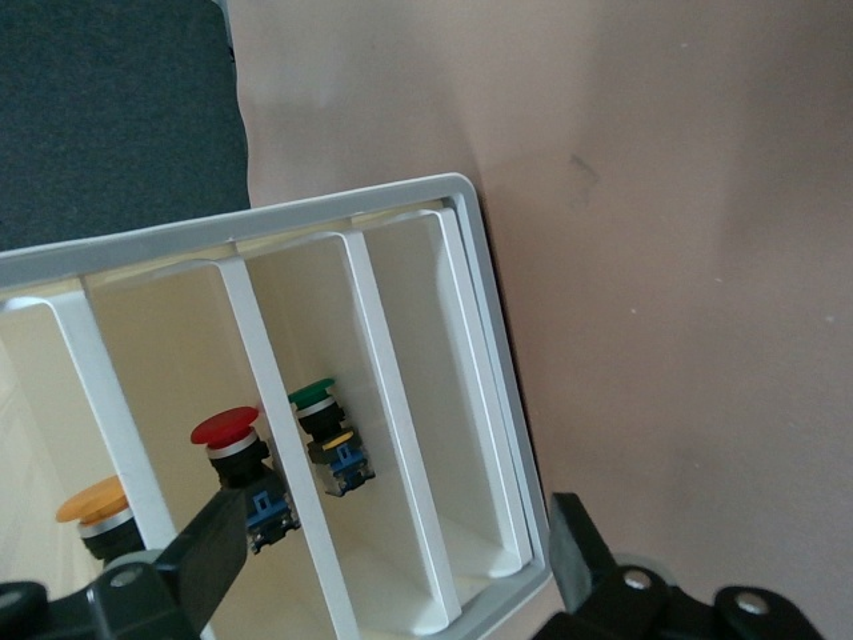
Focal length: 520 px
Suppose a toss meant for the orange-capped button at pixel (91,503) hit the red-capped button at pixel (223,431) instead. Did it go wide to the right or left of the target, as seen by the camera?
Right.
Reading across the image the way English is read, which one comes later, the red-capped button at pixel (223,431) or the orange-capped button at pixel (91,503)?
The red-capped button.
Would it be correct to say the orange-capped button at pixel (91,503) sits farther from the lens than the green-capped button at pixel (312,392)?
No.
